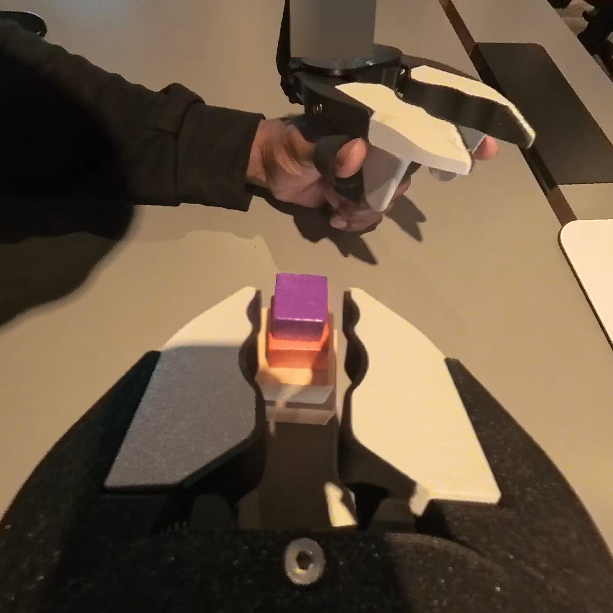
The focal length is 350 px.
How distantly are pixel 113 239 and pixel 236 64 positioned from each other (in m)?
0.271

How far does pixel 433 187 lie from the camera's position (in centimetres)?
35.4

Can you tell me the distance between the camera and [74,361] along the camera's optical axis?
246 mm

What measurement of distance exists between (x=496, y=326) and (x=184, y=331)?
0.876 ft

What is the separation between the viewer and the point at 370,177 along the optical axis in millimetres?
220

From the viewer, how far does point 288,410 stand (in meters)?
0.206

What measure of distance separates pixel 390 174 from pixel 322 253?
112mm

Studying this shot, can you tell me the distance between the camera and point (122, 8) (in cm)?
45.1

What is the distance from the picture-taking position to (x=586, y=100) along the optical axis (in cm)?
44.4

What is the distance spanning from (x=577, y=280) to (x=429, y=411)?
32.5cm

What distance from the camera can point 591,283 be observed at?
31.1 centimetres

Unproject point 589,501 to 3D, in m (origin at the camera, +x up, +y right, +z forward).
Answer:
(-0.130, 0.187, 0.232)

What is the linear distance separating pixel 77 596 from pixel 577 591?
0.221 ft

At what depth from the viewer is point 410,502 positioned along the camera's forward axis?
62 mm

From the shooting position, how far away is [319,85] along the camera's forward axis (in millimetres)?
209

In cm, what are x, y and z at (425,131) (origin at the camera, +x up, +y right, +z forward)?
(8.6, 5.9, 17.7)

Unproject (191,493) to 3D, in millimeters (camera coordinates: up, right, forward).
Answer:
(-34, -21, 62)

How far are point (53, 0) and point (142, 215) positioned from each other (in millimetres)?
375
